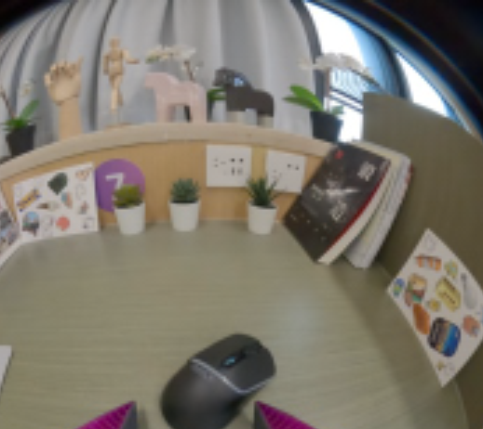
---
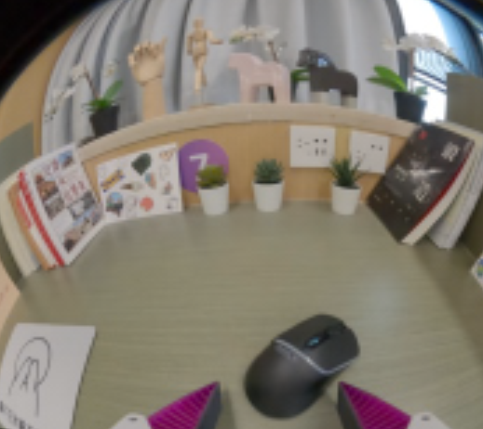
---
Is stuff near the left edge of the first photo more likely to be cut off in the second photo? no
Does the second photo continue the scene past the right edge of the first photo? no
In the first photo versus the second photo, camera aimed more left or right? right
